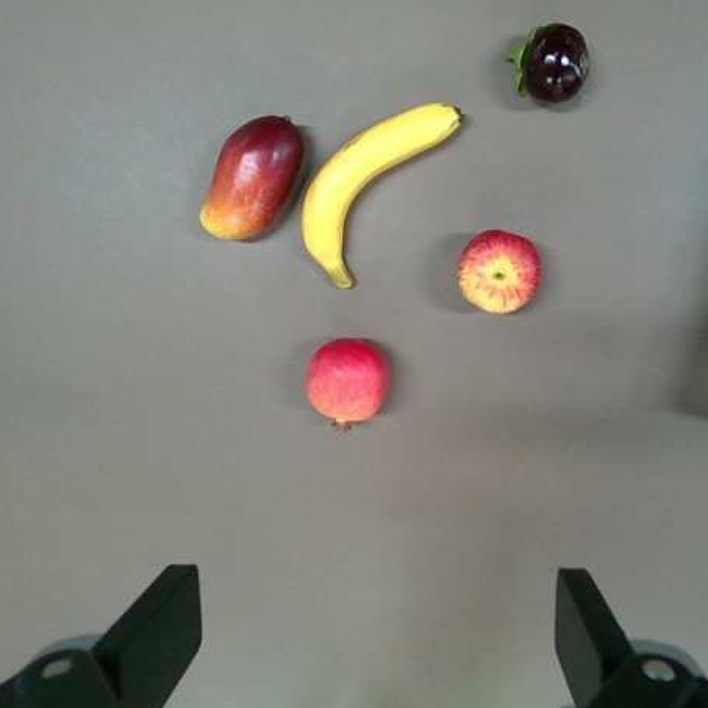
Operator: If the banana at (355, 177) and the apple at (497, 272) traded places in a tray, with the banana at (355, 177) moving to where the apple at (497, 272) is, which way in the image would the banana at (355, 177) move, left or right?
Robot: right
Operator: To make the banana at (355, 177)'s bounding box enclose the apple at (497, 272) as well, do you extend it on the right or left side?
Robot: right
